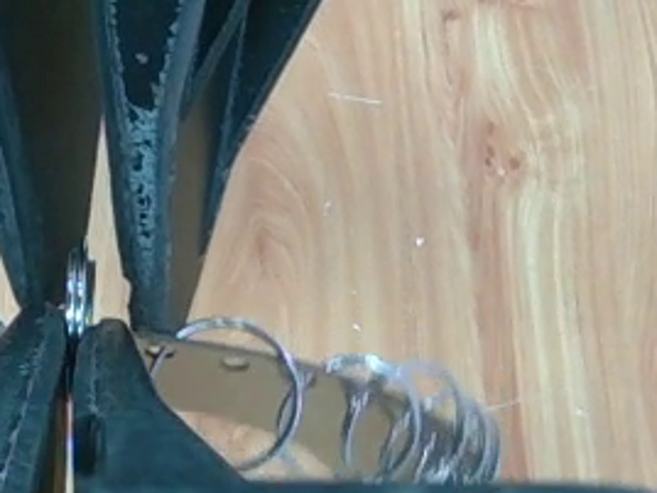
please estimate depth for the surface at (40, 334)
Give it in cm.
about 12.9 cm
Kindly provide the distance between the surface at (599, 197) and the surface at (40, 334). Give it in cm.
about 37.6 cm
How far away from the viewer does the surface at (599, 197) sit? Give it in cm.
about 47.4 cm
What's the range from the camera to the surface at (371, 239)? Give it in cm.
about 44.4 cm
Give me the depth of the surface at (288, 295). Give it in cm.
about 42.7 cm
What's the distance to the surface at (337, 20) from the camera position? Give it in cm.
about 48.5 cm
